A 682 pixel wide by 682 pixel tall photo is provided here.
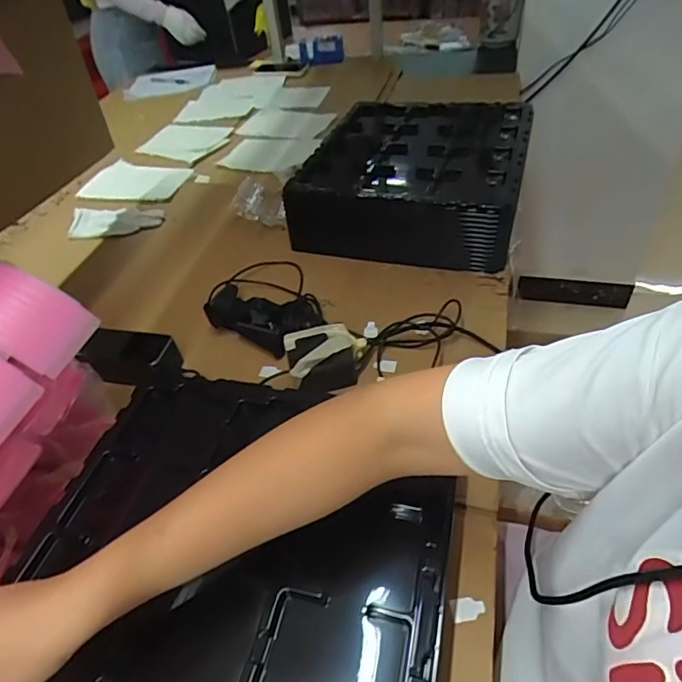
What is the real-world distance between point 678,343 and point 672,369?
13mm

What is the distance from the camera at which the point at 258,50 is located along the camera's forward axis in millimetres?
1568

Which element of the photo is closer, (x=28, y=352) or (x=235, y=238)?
(x=28, y=352)

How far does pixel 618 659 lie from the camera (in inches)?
10.25

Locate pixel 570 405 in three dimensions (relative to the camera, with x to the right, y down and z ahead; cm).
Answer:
(12.1, 3.4, 26.5)

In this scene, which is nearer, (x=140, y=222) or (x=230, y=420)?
(x=230, y=420)

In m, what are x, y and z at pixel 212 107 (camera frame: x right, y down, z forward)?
(-0.367, -0.664, 1.420)

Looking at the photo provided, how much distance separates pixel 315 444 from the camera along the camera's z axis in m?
0.347

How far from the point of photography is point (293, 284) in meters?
0.756

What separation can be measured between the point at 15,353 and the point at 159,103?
1.156m

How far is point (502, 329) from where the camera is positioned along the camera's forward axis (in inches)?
26.80

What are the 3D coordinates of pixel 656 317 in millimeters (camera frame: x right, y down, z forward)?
(160, -12, 255)

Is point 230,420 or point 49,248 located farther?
point 49,248

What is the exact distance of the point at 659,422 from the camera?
0.782 ft

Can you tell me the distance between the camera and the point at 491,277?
0.719 metres

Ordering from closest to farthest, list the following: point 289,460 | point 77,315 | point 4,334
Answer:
point 289,460
point 4,334
point 77,315

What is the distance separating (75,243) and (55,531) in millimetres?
618

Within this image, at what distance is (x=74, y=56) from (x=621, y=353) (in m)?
0.907

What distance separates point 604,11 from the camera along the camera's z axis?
3.382 feet

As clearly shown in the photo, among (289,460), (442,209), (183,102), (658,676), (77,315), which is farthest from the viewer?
(183,102)

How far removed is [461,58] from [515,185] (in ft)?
3.297

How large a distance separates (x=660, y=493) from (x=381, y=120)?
2.766 feet

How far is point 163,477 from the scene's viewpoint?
482 millimetres
